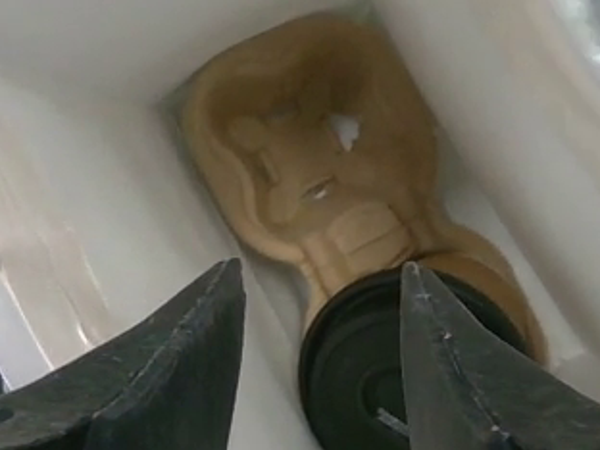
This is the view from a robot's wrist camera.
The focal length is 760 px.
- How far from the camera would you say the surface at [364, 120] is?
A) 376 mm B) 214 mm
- A
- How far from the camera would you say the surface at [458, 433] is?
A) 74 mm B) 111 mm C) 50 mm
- A
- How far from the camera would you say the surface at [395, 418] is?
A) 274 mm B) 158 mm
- A
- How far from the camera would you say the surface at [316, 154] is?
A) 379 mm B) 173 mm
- A
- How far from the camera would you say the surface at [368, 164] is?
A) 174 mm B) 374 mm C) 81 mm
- B
